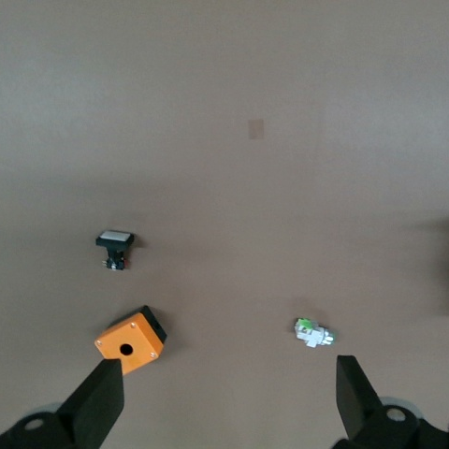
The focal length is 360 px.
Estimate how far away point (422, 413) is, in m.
0.667
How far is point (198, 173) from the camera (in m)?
0.570
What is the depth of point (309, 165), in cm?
56.6
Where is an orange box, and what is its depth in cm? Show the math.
Pixel: (129, 341)
Opposite edges: (119, 321), (145, 364)
Span in the image = √((145 - 119)² + (364 - 321)²) = 50 px
Real span ≈ 8.0 cm
Depth = focal length · real span / span in the image = 360 · 8.0 / 50 = 57.6 cm
